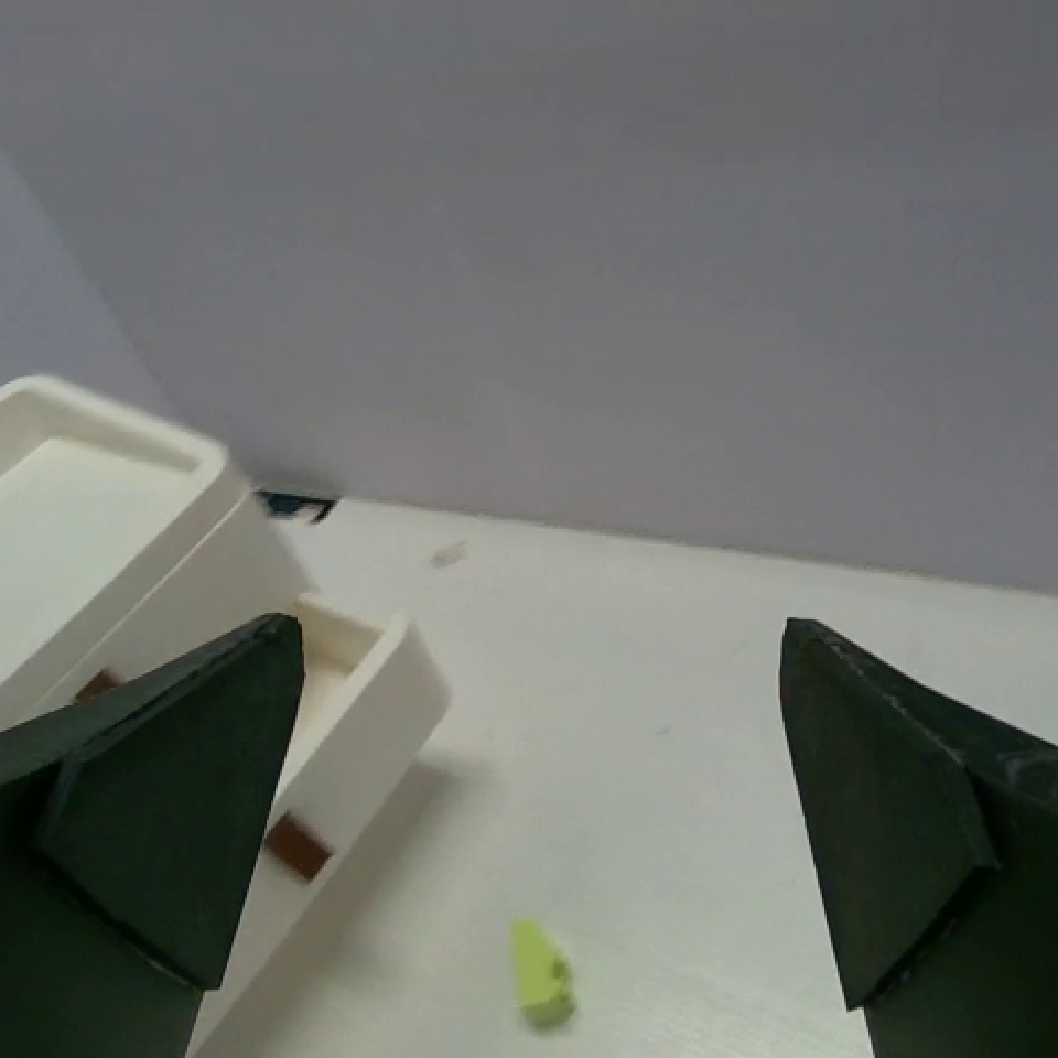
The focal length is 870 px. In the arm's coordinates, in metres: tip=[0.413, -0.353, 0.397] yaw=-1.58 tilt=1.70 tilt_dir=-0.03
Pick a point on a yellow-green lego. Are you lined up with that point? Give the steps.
Yellow-green lego: pixel (543, 970)
Where the gripper would land if lowered straight down: below the picture
Error right in the picture: about -0.072 m
Error up in the picture: about 0.073 m
Picture right, in the arm's axes = (cos(yaw), sin(yaw)) = (cos(-1.58), sin(-1.58)) = (-0.009, -1.000)
Picture up, in the arm's axes = (-sin(yaw), cos(yaw)) = (1.000, -0.009)
Move = error right * picture right + error up * picture up = -0.072 * (-0.009, -1.000) + 0.073 * (1.000, -0.009) = (0.074, 0.071) m
Goal = tip + move = (0.413, -0.353) + (0.074, 0.071) = (0.487, -0.282) m
Distance to move = sqrt(0.074^2 + 0.071^2) = 0.103 m
Lined up (within 0.02 m)? 0.103 >= 0.02, so no
